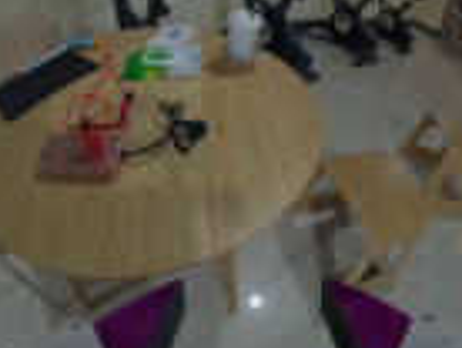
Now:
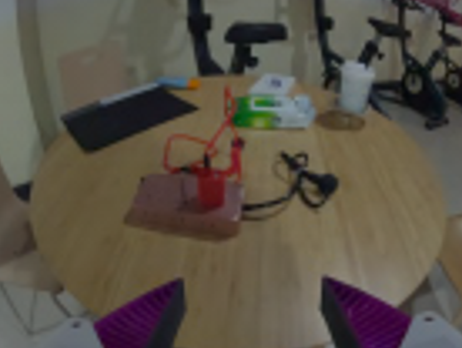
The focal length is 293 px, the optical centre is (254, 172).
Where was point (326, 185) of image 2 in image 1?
[194, 130]
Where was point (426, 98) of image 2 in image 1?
[355, 37]
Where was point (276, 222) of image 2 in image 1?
[149, 165]
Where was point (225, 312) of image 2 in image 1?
[104, 244]
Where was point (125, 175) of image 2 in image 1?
[35, 138]
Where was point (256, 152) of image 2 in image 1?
[143, 103]
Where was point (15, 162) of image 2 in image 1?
out of view
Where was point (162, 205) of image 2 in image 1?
[58, 161]
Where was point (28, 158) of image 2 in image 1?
out of view
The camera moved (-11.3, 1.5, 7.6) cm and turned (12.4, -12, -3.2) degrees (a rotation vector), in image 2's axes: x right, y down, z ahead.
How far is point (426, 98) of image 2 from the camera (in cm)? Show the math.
Match in image 1: (355, 37)
Lens distortion: too large to triangulate
Estimated depth ≈ 278.5 cm
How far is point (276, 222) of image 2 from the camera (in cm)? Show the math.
Match in image 1: (149, 165)
Lens distortion: too large to triangulate
Estimated depth ≈ 43.2 cm
